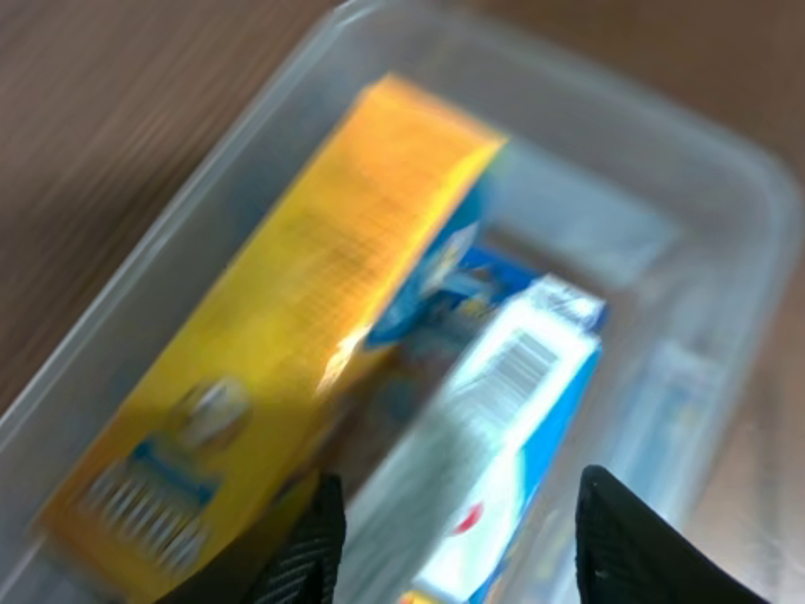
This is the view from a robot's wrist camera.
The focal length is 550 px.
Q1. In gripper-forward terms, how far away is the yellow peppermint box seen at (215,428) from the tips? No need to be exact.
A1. 3 centimetres

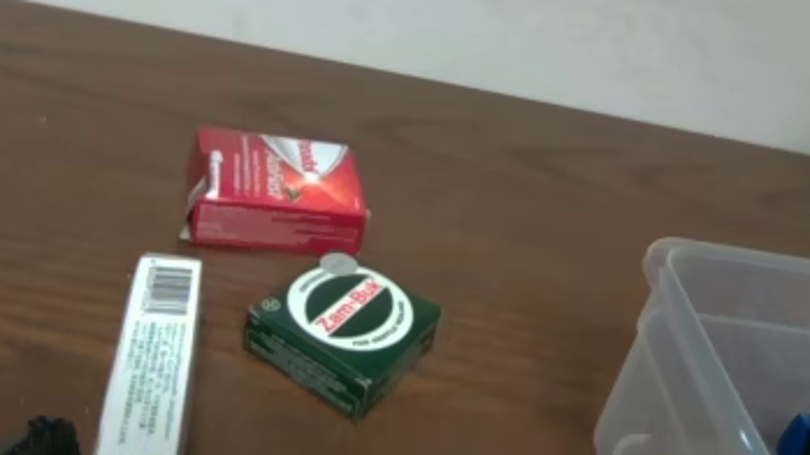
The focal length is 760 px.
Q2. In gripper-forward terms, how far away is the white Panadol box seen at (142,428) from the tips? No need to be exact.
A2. 10 centimetres

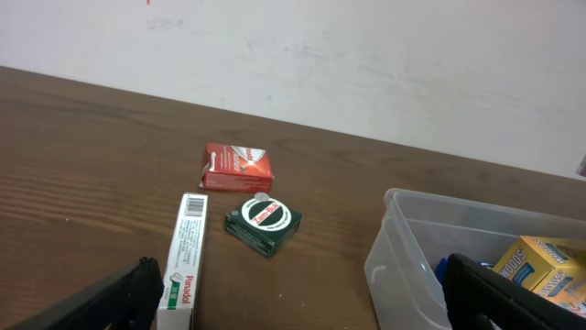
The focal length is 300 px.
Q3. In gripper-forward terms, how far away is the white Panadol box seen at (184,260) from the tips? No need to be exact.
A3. 10 centimetres

